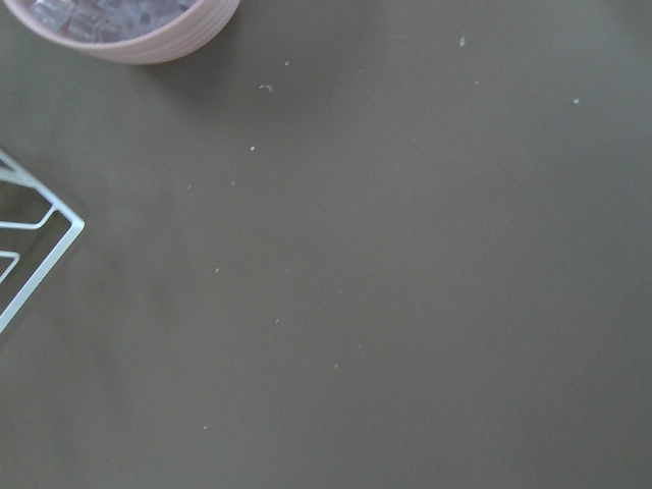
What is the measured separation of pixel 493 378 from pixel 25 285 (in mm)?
407

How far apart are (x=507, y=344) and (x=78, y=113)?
41.7cm

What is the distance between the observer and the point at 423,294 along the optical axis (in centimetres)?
37.5

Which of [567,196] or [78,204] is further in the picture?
[78,204]

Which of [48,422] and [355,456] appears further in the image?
[48,422]

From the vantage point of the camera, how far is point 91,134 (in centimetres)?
42.5

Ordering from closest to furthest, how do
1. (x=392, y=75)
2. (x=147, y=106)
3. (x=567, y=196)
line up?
(x=567, y=196) → (x=392, y=75) → (x=147, y=106)

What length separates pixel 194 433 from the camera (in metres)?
0.393

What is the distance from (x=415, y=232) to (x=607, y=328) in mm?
159

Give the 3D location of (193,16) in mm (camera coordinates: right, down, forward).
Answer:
(-96, -166, 340)

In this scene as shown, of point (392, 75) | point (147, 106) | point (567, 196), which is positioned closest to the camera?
point (567, 196)

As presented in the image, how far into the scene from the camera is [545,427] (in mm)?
356

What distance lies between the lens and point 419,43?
38.9 cm

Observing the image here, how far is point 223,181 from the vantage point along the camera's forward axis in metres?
0.404

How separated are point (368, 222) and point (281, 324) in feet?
0.359

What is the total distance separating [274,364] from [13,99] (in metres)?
0.345

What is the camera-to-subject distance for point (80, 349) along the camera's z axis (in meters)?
0.412

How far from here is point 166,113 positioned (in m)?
0.416

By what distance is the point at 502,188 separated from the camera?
0.372 meters

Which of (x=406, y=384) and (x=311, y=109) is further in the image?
(x=311, y=109)

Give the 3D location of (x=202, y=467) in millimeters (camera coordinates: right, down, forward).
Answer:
(-102, 181, 390)

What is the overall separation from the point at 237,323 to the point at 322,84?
0.213 metres

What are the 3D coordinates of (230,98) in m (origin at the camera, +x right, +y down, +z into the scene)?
(-0.083, -0.128, 0.409)
